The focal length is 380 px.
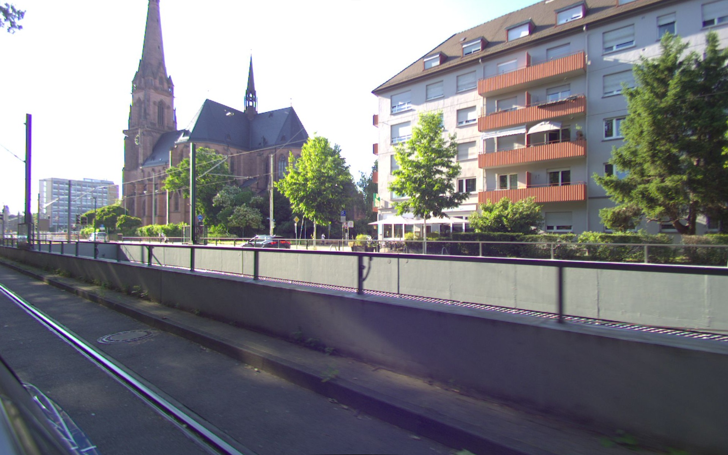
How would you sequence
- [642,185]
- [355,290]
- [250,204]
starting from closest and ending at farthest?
1. [355,290]
2. [642,185]
3. [250,204]

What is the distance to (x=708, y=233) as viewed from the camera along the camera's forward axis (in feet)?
58.2

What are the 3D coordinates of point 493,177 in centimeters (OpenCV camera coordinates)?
(1074, -375, 3006)

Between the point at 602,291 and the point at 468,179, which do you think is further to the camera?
the point at 468,179

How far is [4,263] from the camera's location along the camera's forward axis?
63.7 feet

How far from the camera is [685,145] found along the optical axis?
59.3 feet

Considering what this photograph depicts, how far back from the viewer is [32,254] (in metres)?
16.0

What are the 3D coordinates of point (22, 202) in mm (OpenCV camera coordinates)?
(-15905, -1097, 17906)

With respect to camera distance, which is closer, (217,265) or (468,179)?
(217,265)

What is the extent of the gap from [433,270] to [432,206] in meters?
10.9

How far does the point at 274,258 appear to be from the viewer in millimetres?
17955

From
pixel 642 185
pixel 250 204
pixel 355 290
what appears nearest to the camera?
pixel 355 290

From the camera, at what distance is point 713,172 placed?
1774 centimetres

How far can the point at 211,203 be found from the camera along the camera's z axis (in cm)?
7134

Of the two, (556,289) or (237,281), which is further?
(237,281)

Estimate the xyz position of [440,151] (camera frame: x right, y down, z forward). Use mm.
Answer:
(4987, -4449, 23056)

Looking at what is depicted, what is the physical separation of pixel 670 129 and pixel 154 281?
77.3ft

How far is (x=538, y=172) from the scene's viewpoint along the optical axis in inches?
1097

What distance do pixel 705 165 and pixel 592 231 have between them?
575 centimetres

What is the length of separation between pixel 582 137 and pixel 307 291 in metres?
21.7

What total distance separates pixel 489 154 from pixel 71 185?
46.7 m

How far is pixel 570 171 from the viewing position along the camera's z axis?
2646 centimetres

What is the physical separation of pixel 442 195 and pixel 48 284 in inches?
728
